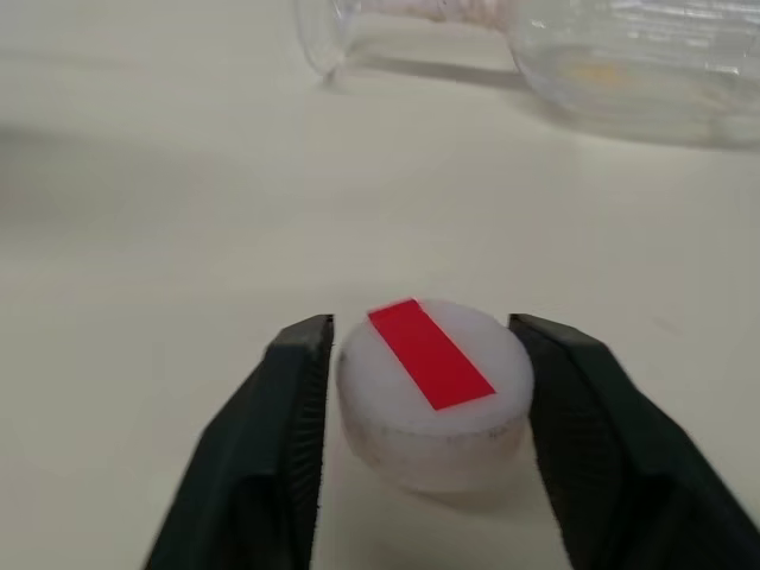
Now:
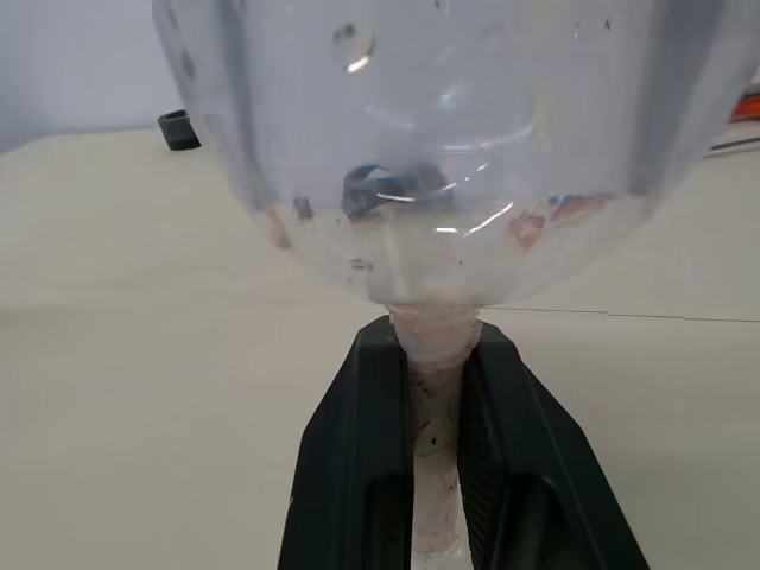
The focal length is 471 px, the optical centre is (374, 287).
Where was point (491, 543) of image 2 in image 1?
on the gripper
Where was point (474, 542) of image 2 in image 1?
on the gripper
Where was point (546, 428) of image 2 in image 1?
on the gripper
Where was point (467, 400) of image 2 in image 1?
on the gripper
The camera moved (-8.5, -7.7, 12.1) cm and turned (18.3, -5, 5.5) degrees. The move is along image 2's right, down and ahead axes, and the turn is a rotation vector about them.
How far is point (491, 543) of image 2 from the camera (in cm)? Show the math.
Same point in image 1: it moves with the camera, so can't triangulate
Estimated depth ≈ 6.3 cm
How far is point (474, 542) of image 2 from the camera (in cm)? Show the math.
Same point in image 1: it moves with the camera, so can't triangulate
Estimated depth ≈ 6.8 cm
